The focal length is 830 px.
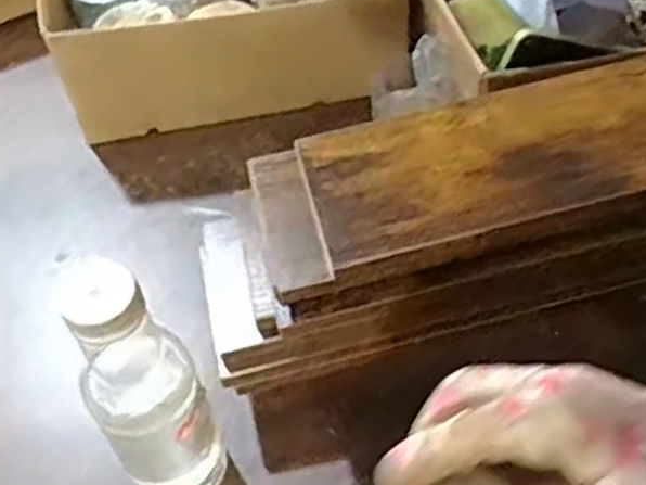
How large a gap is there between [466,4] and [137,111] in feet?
0.996

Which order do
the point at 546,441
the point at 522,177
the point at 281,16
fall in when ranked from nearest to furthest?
the point at 546,441
the point at 522,177
the point at 281,16

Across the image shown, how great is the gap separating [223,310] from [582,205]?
252 mm

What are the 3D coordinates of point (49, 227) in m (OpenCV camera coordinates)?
(-0.235, -0.012, 0.734)

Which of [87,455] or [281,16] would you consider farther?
[281,16]

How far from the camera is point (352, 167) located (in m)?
0.562

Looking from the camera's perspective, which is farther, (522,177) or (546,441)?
(522,177)

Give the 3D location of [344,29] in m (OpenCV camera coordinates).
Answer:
(0.019, -0.181, 0.720)

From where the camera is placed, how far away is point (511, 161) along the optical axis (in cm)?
54.5

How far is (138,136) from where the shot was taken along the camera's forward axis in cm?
77.9

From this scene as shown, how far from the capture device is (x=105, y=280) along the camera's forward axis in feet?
1.393

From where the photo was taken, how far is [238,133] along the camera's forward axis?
2.522 ft

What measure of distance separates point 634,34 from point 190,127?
403 mm

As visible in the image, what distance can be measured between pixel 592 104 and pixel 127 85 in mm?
399

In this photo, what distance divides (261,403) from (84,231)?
9.30 inches

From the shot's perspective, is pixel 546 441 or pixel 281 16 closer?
pixel 546 441

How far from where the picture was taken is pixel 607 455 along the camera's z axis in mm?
294

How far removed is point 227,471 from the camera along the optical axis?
0.569m

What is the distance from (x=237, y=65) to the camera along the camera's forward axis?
0.744m

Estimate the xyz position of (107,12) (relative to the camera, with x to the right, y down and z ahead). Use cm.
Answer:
(-18.9, -20.3, 76.0)

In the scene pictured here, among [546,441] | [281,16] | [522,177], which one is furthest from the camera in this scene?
[281,16]

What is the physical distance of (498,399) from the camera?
322 millimetres

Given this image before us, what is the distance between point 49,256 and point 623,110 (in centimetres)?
47.2
